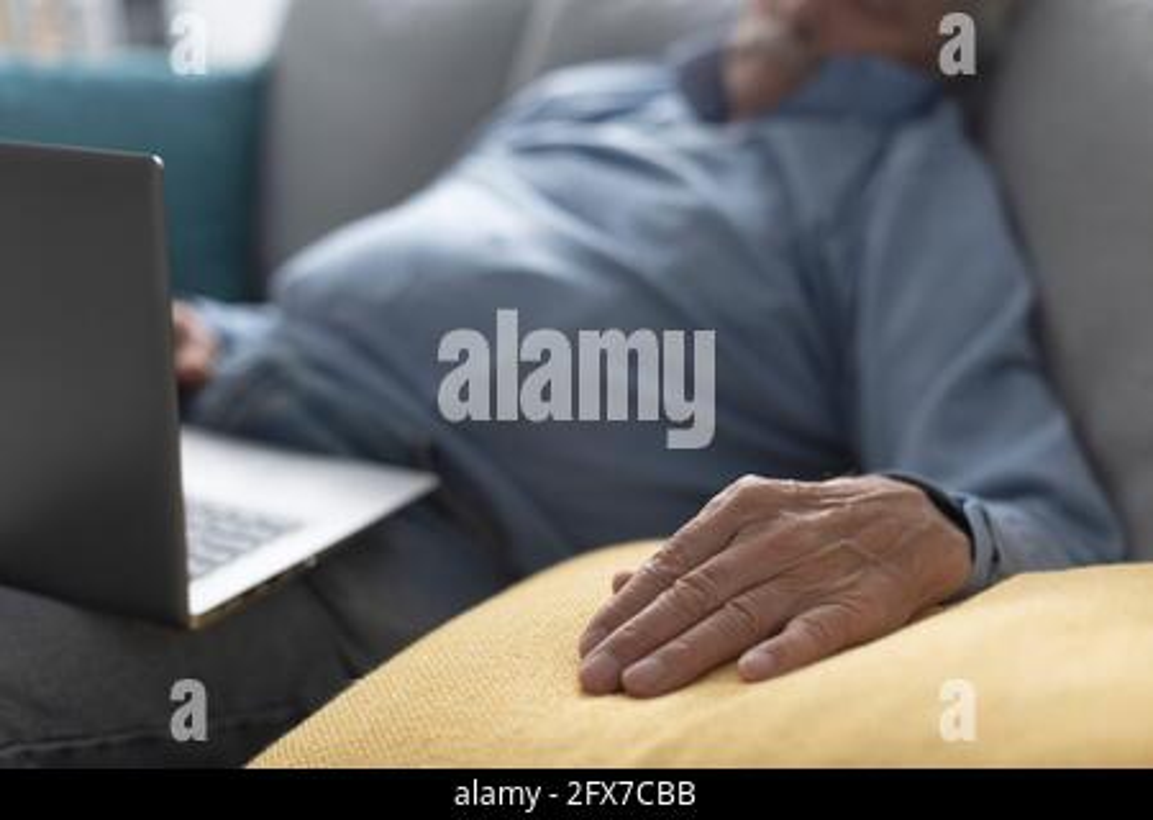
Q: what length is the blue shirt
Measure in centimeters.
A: 67 centimeters
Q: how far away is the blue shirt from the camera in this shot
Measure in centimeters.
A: 186 centimeters
